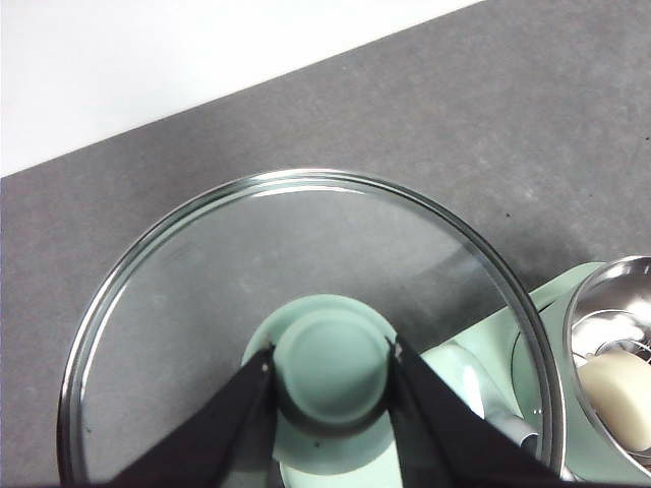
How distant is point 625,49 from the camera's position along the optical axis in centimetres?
62.9

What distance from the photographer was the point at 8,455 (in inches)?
14.89

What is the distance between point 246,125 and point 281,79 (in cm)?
8.1

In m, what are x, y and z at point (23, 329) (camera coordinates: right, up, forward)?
(-0.281, -0.078, 0.422)

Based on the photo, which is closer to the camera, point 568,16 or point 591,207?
point 591,207

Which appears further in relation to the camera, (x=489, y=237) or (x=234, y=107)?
(x=234, y=107)

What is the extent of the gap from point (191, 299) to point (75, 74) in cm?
23.4

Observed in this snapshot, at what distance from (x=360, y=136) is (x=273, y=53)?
139 millimetres

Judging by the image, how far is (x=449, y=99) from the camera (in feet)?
1.880

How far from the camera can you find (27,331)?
0.422 metres

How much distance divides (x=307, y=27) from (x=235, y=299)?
1.052 feet

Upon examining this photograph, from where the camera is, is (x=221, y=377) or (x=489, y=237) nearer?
(x=221, y=377)

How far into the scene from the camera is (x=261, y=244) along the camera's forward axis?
0.471m

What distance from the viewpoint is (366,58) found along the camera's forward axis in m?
0.595

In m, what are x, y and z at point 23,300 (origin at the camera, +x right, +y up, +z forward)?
(-0.289, -0.052, 0.434)

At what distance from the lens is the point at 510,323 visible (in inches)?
15.59

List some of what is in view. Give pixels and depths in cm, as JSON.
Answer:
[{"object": "smooth cream bun", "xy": [620, 398], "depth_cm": 33.1}, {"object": "small steamer", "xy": [600, 295], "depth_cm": 35.8}]

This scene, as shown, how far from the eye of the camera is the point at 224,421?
3.25 inches
